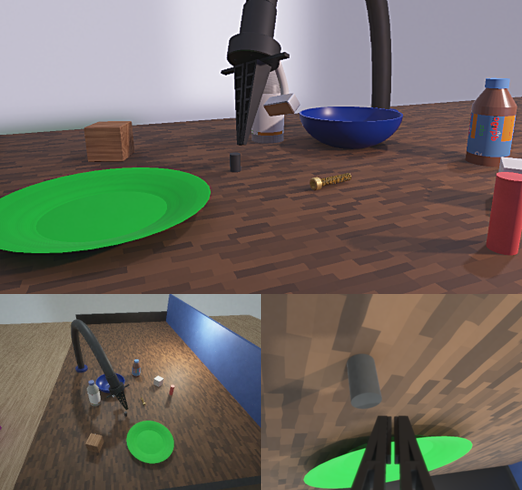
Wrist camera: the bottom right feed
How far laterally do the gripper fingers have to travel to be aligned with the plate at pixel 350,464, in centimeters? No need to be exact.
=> 6 centimeters to the left.
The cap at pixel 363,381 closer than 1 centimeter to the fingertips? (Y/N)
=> N.
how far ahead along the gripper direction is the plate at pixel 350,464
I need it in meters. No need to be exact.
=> Approx. 0.10 meters.
